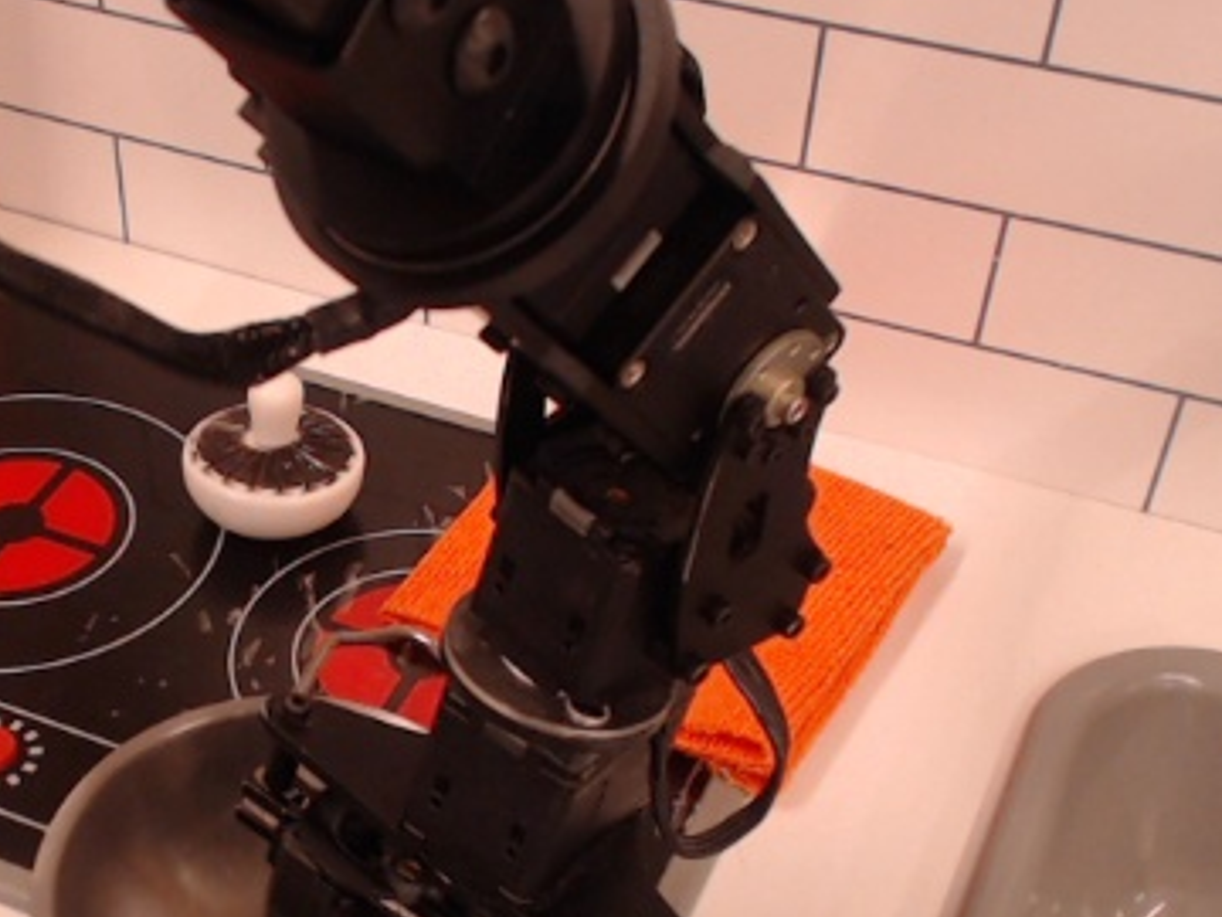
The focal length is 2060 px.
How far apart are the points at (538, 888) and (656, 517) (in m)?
0.078
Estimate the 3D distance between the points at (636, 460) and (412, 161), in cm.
12.1
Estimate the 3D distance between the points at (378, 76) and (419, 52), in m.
0.006
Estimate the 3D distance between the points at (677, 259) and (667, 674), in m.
0.093
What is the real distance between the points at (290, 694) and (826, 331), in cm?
13.3
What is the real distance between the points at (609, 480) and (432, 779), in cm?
6.6
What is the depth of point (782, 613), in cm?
34.1
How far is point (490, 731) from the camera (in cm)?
34.8
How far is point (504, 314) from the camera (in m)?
0.258
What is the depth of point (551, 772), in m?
0.343
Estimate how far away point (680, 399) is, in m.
0.283
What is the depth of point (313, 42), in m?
0.204
